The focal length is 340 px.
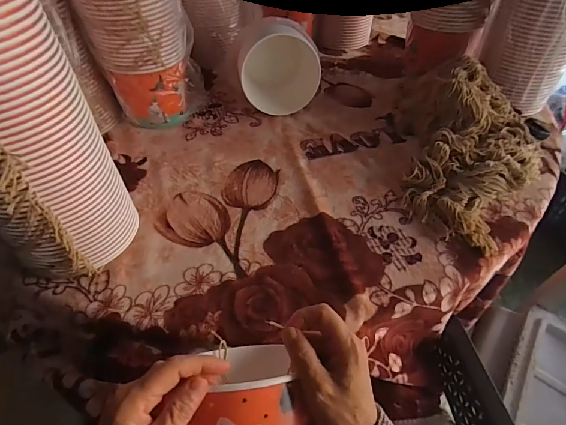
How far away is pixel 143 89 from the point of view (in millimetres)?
671

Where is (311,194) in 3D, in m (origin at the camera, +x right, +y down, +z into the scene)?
(0.048, -0.031, 0.583)

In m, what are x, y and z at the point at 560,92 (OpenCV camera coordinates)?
(1.458, -0.629, 1.807)

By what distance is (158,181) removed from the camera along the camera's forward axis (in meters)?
0.622

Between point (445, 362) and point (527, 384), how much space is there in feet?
0.950

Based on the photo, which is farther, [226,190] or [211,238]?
[226,190]

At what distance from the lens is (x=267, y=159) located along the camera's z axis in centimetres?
65.4

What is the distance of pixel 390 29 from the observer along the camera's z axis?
103.8 cm

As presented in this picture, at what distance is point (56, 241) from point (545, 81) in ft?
2.916

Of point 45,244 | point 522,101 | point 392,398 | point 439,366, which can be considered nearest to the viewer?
point 45,244

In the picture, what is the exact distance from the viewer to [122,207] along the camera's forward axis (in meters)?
0.518

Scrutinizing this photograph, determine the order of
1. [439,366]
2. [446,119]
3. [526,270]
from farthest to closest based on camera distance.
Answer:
[526,270] → [446,119] → [439,366]

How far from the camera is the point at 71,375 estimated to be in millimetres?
459

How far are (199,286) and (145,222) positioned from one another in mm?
160

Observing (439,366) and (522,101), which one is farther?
(522,101)

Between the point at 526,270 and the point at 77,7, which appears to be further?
the point at 526,270

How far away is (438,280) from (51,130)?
1.681 feet

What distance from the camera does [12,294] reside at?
1.615 feet

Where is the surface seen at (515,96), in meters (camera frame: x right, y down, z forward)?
(0.478, -0.238, 0.706)

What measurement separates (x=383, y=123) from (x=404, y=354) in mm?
453

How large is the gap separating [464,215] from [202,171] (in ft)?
1.463

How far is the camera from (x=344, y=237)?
519 mm

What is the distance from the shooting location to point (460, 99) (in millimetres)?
621
